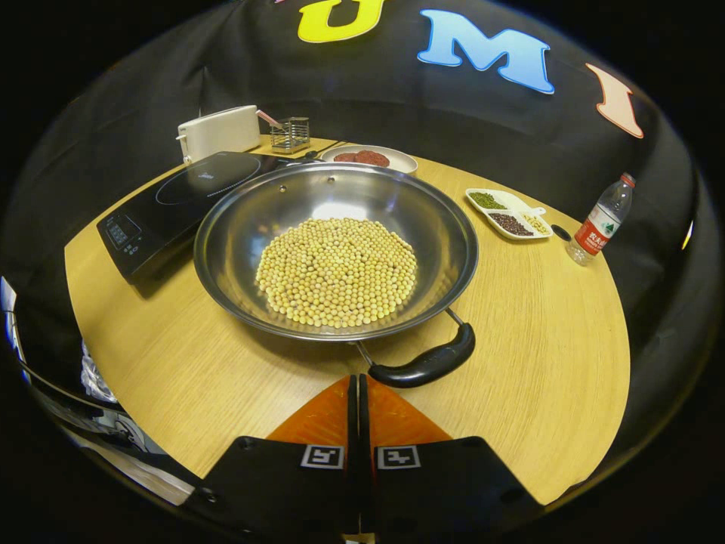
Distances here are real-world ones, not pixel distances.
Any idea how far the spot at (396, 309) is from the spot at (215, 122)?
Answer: 59.5 centimeters.
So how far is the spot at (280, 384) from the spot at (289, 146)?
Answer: 59.6 centimeters.
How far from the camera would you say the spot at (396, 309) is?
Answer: 22.1 centimeters.
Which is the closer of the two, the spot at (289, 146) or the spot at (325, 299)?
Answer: The spot at (325, 299).
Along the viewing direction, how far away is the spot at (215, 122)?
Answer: 37.9 centimeters.
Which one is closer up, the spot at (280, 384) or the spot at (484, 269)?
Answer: The spot at (280, 384).
